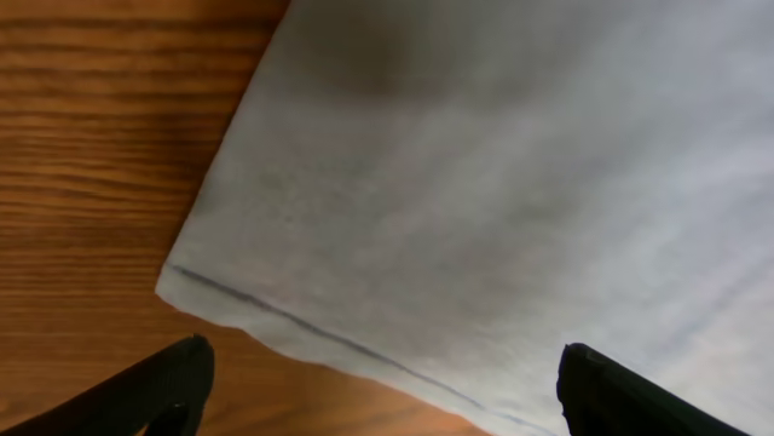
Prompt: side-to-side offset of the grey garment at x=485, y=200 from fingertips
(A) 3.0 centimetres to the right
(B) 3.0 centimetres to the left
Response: (A) 3.0 centimetres to the right

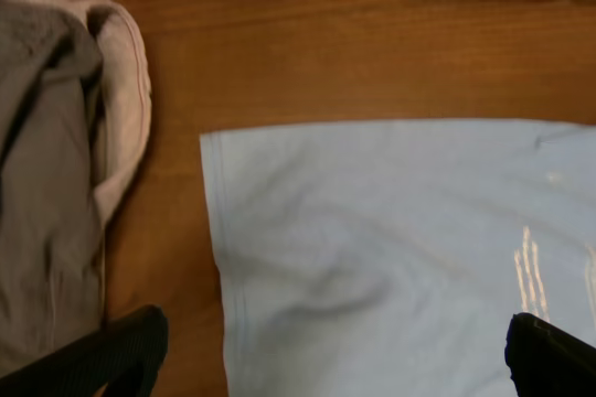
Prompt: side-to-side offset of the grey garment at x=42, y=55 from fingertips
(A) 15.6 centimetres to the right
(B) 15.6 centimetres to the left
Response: (B) 15.6 centimetres to the left

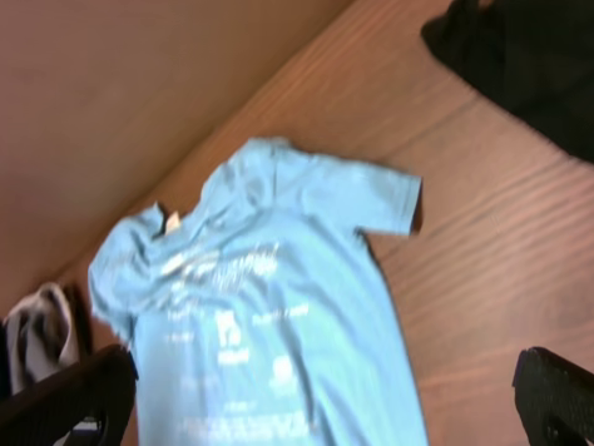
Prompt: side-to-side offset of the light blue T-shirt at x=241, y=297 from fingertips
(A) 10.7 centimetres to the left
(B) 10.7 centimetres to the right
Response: (A) 10.7 centimetres to the left

